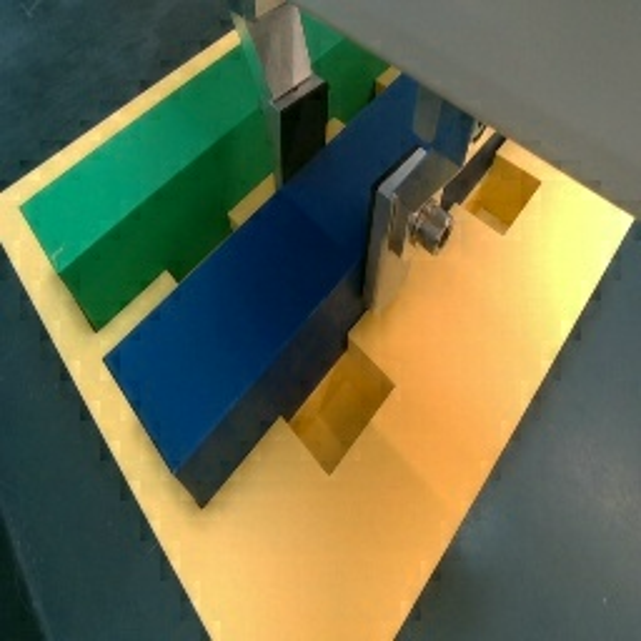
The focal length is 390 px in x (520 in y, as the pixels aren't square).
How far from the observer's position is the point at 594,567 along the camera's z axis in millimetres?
152

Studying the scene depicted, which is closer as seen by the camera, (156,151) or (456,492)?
(456,492)

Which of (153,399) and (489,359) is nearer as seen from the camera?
(153,399)

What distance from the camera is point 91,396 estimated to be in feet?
0.464

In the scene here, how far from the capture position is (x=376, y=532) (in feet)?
0.371

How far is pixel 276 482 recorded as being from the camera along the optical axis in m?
0.122

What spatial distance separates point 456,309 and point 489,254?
2.6 cm

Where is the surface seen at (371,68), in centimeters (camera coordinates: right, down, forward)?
(3.1, -10.1, 20.6)

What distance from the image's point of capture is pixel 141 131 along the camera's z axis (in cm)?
16.2

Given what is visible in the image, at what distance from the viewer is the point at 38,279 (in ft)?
0.551

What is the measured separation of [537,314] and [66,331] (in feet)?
0.590

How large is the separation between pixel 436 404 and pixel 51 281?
0.161m

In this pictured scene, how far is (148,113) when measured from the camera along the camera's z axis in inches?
6.58

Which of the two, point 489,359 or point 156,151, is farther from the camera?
point 156,151

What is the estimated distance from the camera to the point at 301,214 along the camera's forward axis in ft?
0.424

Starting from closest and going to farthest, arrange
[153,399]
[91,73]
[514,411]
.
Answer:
[153,399] < [514,411] < [91,73]

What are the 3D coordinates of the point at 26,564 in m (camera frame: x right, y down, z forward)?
(-0.124, 0.078, 0.168)

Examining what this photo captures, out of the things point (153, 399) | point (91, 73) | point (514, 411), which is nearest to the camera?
point (153, 399)

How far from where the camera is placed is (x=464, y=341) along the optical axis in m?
0.139

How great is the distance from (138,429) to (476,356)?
11.8cm

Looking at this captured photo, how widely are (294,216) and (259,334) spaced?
3.5 centimetres

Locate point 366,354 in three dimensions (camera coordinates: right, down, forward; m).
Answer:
(0.019, 0.008, 0.140)

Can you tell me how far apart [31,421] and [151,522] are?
122mm
